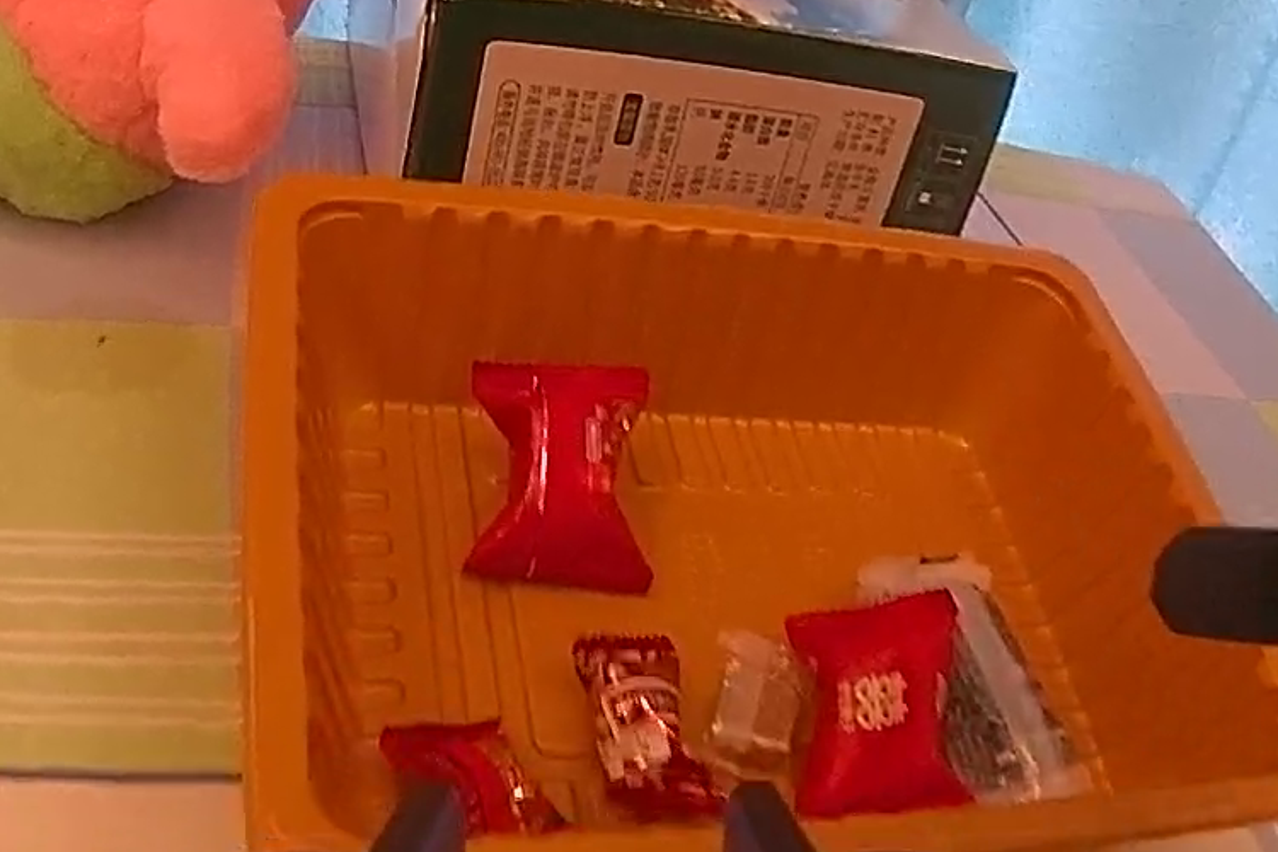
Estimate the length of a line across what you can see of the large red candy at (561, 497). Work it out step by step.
True size ≈ 6.3 cm
Opposite edges: (557, 589), (567, 364)
Size in pixels = sqrt((567 - 557)^2 + (589 - 364)^2) = 225 px
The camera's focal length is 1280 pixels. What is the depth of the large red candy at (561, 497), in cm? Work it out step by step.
Distance = focal length * true size / size in pixels = 1280 * 6.3 / 225 = 35.8 cm
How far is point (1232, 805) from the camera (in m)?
0.274
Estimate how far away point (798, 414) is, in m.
0.422
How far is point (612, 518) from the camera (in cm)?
34.2
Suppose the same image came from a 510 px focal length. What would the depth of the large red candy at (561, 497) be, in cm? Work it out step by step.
Distance = focal length * true size / size in pixels = 510 * 6.3 / 225 = 14.3 cm
